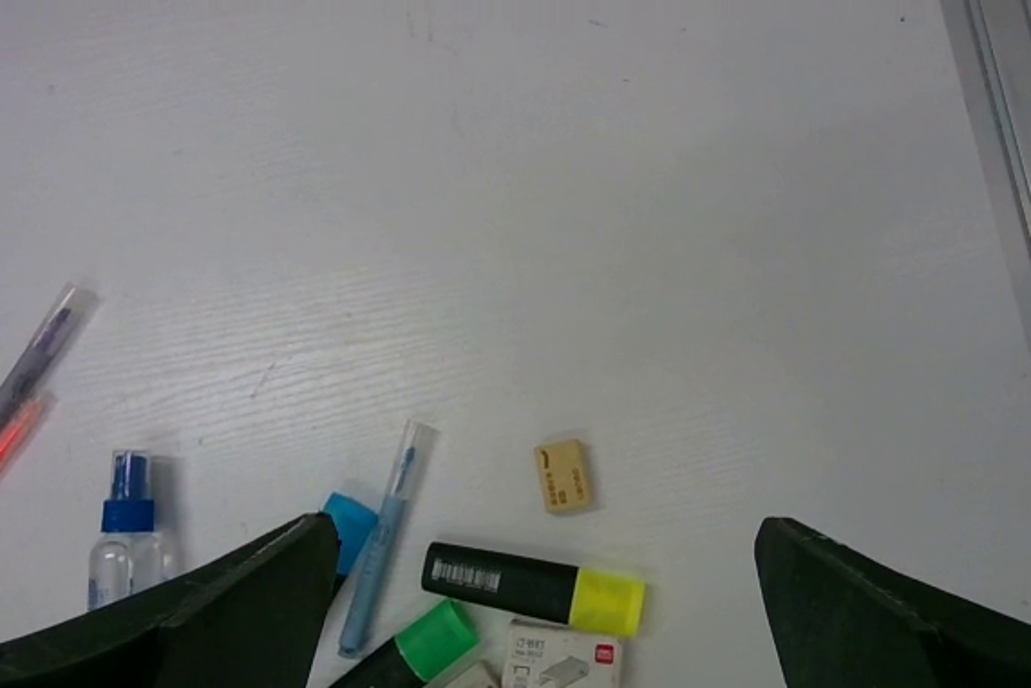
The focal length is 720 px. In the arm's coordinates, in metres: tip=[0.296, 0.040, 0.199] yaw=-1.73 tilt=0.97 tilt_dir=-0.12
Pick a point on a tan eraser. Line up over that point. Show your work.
Tan eraser: at (561, 469)
Where the gripper would land: (568, 521)
Gap right in the picture ≈ -0.002 m
Gap up in the picture ≈ 0.025 m
Picture right, in the arm's axes = (cos(yaw), sin(yaw)) = (cos(-1.73), sin(-1.73)) = (-0.159, -0.987)
Picture up, in the arm's axes = (-sin(yaw), cos(yaw)) = (0.987, -0.159)
Move = gap right * picture right + gap up * picture up = -0.002 * (-0.159, -0.987) + 0.025 * (0.987, -0.159) = (0.025, -0.002) m
New position = tip + move = (0.296, 0.040) + (0.025, -0.002) = (0.321, 0.038) m
Length of the move = sqrt(0.025^2 + (-0.002)^2) = 0.025 m
Lined up to begin with (within 0.02 m)? 0.025 >= 0.02, so no
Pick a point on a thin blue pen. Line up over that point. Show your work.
Thin blue pen: at (416, 439)
Where the gripper would land: (568, 521)
Gap right in the picture ≈ -0.073 m
Gap up in the picture ≈ 0.041 m
Picture right, in the arm's axes = (cos(yaw), sin(yaw)) = (cos(-1.73), sin(-1.73)) = (-0.159, -0.987)
Picture up, in the arm's axes = (-sin(yaw), cos(yaw)) = (0.987, -0.159)
Move = gap right * picture right + gap up * picture up = -0.073 * (-0.159, -0.987) + 0.041 * (0.987, -0.159) = (0.052, 0.066) m
New position = tip + move = (0.296, 0.040) + (0.052, 0.066) = (0.348, 0.106) m
Length of the move = sqrt(0.052^2 + 0.066^2) = 0.084 m
Lined up to begin with (within 0.02 m)? 0.084 >= 0.02, so no
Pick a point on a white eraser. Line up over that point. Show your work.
White eraser: at (567, 661)
Where the gripper would land: (568, 521)
Gap right in the picture ≈ 0.000 m
Gap up in the picture ≈ -0.063 m
Picture right, in the arm's axes = (cos(yaw), sin(yaw)) = (cos(-1.73), sin(-1.73)) = (-0.159, -0.987)
Picture up, in the arm's axes = (-sin(yaw), cos(yaw)) = (0.987, -0.159)
Move = gap right * picture right + gap up * picture up = 0.000 * (-0.159, -0.987) + (-0.063) * (0.987, -0.159) = (-0.062, 0.010) m
New position = tip + move = (0.296, 0.040) + (-0.062, 0.010) = (0.234, 0.050) m
Length of the move = sqrt((-0.062)^2 + 0.010^2) = 0.063 m
Lined up to begin with (within 0.02 m)? 0.063 >= 0.02, so no
